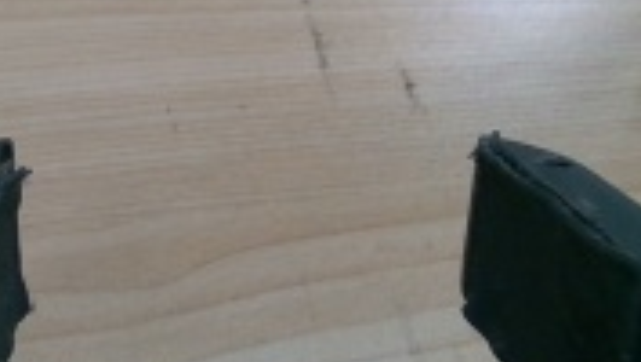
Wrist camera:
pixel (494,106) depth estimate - 22 centimetres
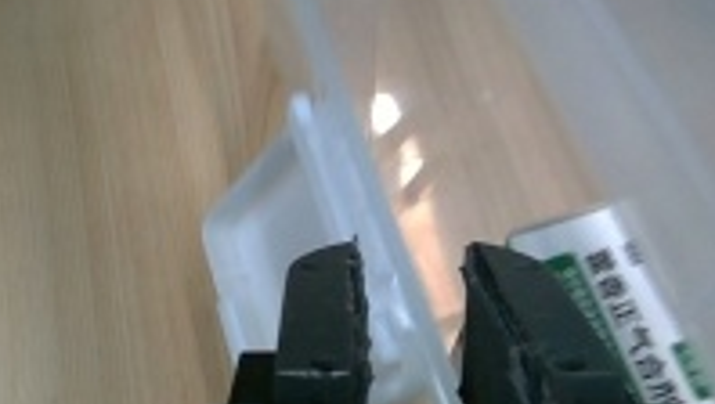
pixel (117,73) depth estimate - 29 centimetres
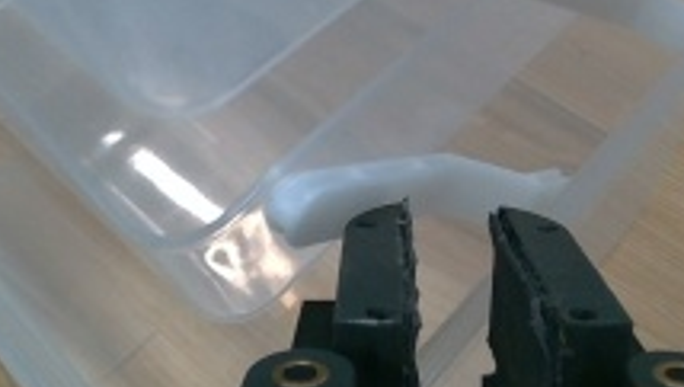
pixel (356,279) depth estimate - 9 centimetres
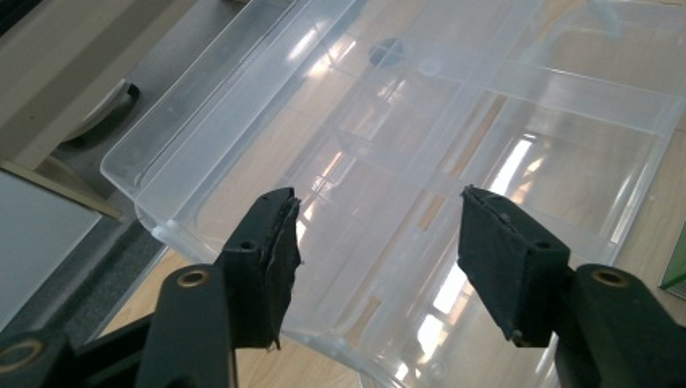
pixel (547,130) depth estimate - 33 centimetres
